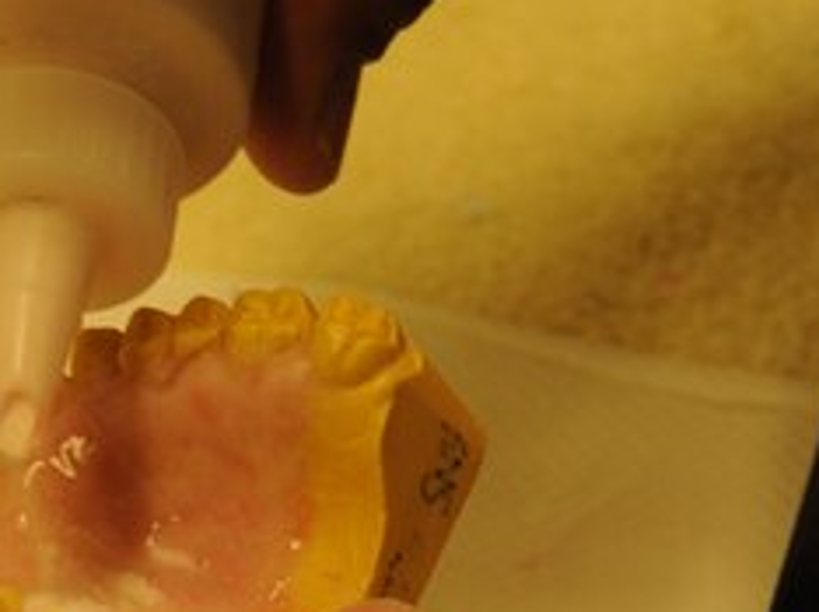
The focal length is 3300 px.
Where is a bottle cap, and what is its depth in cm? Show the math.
Position in the image: (47, 215)
Endpoints: (12, 452), (68, 68)
Size in pixels = √((68 - 12)² + (452 - 68)²) = 388 px
Actual size ≈ 4.8 cm
Distance = focal length × actual size / size in pixels = 3300 × 4.8 / 388 = 40.8 cm
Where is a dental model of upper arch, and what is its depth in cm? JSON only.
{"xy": [194, 519], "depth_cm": 44.8}
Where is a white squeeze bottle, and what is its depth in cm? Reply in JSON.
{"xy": [89, 99], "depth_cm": 40.4}
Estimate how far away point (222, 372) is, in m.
0.446
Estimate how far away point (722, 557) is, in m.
0.524
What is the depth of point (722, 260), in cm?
58.1
